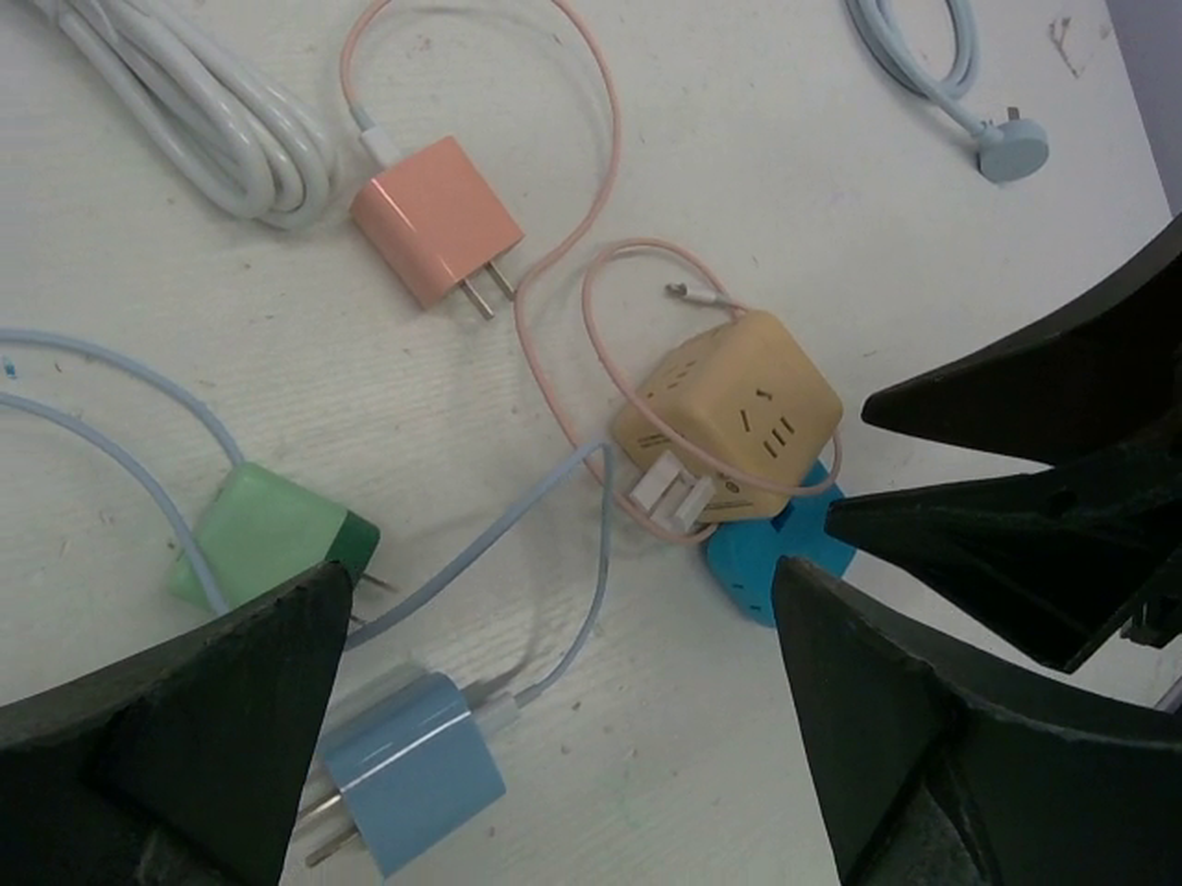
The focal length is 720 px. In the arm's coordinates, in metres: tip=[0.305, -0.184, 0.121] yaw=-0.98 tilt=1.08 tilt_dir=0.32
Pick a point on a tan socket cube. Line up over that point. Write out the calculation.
Tan socket cube: pixel (724, 416)
Going straight down, the gripper lands at: (429, 570)
Gap right in the picture: about 0.084 m
Gap up in the picture: about 0.052 m
Picture right, in the arm's axes = (cos(yaw), sin(yaw)) = (cos(-0.98), sin(-0.98)) = (0.557, -0.830)
Picture up, in the arm's axes = (-sin(yaw), cos(yaw)) = (0.830, 0.557)
Move = gap right * picture right + gap up * picture up = 0.084 * (0.557, -0.830) + 0.052 * (0.830, 0.557) = (0.090, -0.041) m
Target = tip + move = (0.305, -0.184) + (0.090, -0.041) = (0.395, -0.225) m
Distance to move = sqrt(0.090^2 + (-0.041)^2) = 0.099 m
Lined up already (within 0.02 m)? 0.099 >= 0.02, so no
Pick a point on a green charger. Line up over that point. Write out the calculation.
Green charger: pixel (268, 536)
Going straight down, the gripper lands at: (429, 570)
Gap right in the picture: about -0.053 m
Gap up in the picture: about 0.009 m
Picture right, in the arm's axes = (cos(yaw), sin(yaw)) = (cos(-0.98), sin(-0.98)) = (0.557, -0.830)
Picture up, in the arm's axes = (-sin(yaw), cos(yaw)) = (0.830, 0.557)
Move = gap right * picture right + gap up * picture up = -0.053 * (0.557, -0.830) + 0.009 * (0.830, 0.557) = (-0.022, 0.049) m
Target = tip + move = (0.305, -0.184) + (-0.022, 0.049) = (0.283, -0.135) m
Distance to move = sqrt((-0.022)^2 + 0.049^2) = 0.054 m
Lined up already (within 0.02 m)? 0.054 >= 0.02, so no
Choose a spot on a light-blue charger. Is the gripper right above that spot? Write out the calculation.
Light-blue charger: pixel (398, 776)
Going straight down, the gripper lands at: (429, 570)
Gap right in the picture: about -0.014 m
Gap up in the picture: about -0.058 m
Picture right, in the arm's axes = (cos(yaw), sin(yaw)) = (cos(-0.98), sin(-0.98)) = (0.557, -0.830)
Picture up, in the arm's axes = (-sin(yaw), cos(yaw)) = (0.830, 0.557)
Move = gap right * picture right + gap up * picture up = -0.014 * (0.557, -0.830) + (-0.058) * (0.830, 0.557) = (-0.056, -0.021) m
Target = tip + move = (0.305, -0.184) + (-0.056, -0.021) = (0.249, -0.205) m
Distance to move = sqrt((-0.056)^2 + (-0.021)^2) = 0.060 m
Lined up (within 0.02 m)? 0.060 >= 0.02, so no
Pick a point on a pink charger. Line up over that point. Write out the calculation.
Pink charger: pixel (434, 218)
Going straight down, the gripper lands at: (429, 570)
Gap right in the picture: about -0.010 m
Gap up in the picture: about 0.114 m
Picture right, in the arm's axes = (cos(yaw), sin(yaw)) = (cos(-0.98), sin(-0.98)) = (0.557, -0.830)
Picture up, in the arm's axes = (-sin(yaw), cos(yaw)) = (0.830, 0.557)
Move = gap right * picture right + gap up * picture up = -0.010 * (0.557, -0.830) + 0.114 * (0.830, 0.557) = (0.089, 0.072) m
Target = tip + move = (0.305, -0.184) + (0.089, 0.072) = (0.394, -0.112) m
Distance to move = sqrt(0.089^2 + 0.072^2) = 0.114 m
Lined up already (within 0.02 m)? 0.114 >= 0.02, so no
